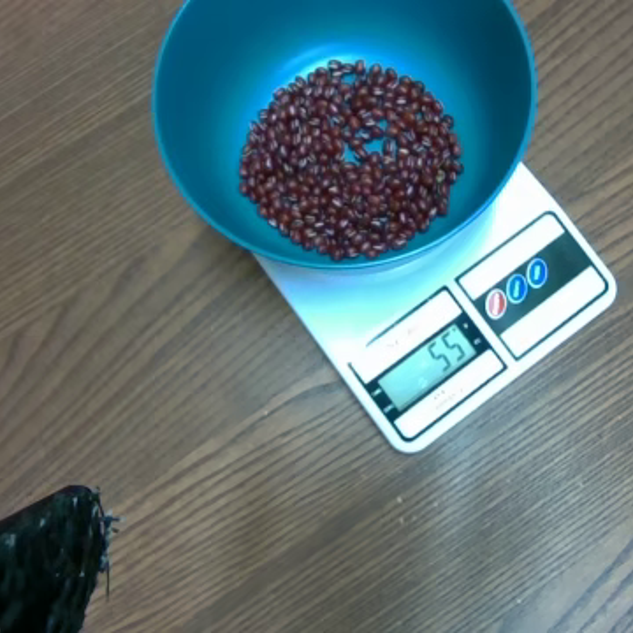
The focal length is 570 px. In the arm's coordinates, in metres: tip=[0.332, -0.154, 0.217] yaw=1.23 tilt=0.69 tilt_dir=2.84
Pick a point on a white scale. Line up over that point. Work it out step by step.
White scale: pixel (433, 326)
Going straight down, the gripper lands at: (392, 473)
Offset right in the image ~ 0.021 m
Offset up in the image ~ 0.078 m
Image right, in the arm's axes = (cos(yaw), sin(yaw)) = (cos(1.23), sin(1.23)) = (0.334, 0.942)
Image up, in the arm's axes = (-sin(yaw), cos(yaw)) = (-0.942, 0.334)
Move = offset right * image right + offset up * image up = 0.021 * (0.334, 0.942) + 0.078 * (-0.942, 0.334) = (-0.066, 0.046) m
Goal = tip + move = (0.332, -0.154) + (-0.066, 0.046) = (0.266, -0.108) m
Length of the move = sqrt((-0.066)**2 + 0.046**2) = 0.080 m
Lined up before moving (within 0.02 m)? 0.080 >= 0.02, so no
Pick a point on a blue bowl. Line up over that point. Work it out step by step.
Blue bowl: pixel (241, 46)
Going straight down, the gripper lands at: (392, 473)
Offset right in the image ~ -0.077 m
Offset up in the image ~ 0.211 m
Image right, in the arm's axes = (cos(yaw), sin(yaw)) = (cos(1.23), sin(1.23)) = (0.334, 0.942)
Image up, in the arm's axes = (-sin(yaw), cos(yaw)) = (-0.942, 0.334)
Move = offset right * image right + offset up * image up = -0.077 * (0.334, 0.942) + 0.211 * (-0.942, 0.334) = (-0.224, -0.002) m
Goal = tip + move = (0.332, -0.154) + (-0.224, -0.002) = (0.108, -0.156) m
Length of the move = sqrt((-0.224)**2 + (-0.002)**2) = 0.224 m
Lined up before moving (within 0.02 m)? 0.224 >= 0.02, so no
